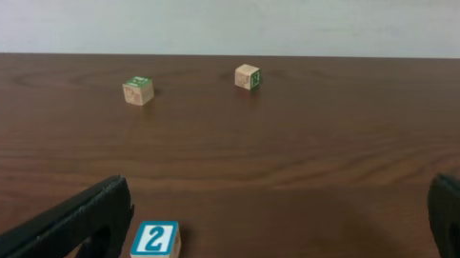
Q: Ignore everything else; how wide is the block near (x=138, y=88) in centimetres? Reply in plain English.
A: Roughly 4.0 centimeters.
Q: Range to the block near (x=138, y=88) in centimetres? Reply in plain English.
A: Depth: 43.2 centimeters.
